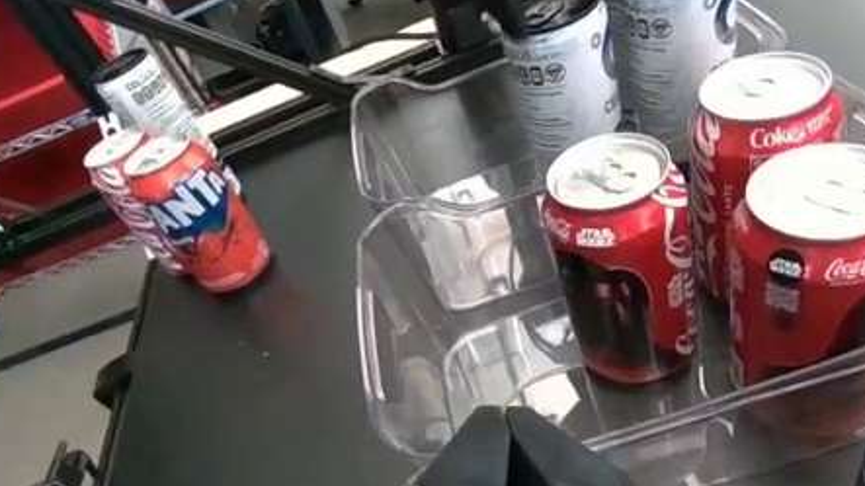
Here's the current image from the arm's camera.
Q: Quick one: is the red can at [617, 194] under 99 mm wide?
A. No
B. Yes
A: B
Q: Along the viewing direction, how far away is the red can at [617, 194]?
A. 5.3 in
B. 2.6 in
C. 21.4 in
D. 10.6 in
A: D
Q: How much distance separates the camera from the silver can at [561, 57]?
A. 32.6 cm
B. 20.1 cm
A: A
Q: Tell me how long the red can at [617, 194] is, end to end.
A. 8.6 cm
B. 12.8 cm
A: B
